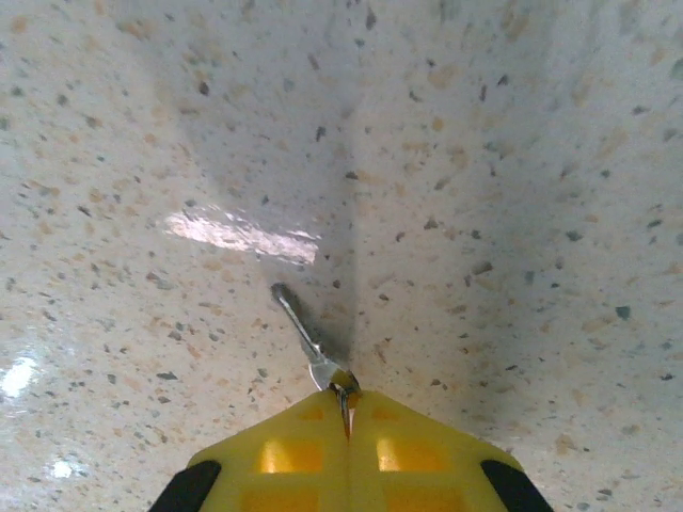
The estimated distance from the spot at (x=570, y=161) to the key at (x=305, y=333) is 0.059 meters.
The estimated distance from the spot at (x=215, y=268) to the spot at (x=80, y=454) is 0.092 meters.
The estimated distance from the spot at (x=28, y=204) to the spot at (x=111, y=46) is 0.043 meters.
The estimated distance from the spot at (x=414, y=21) to the spot at (x=451, y=474) is 0.067 meters.
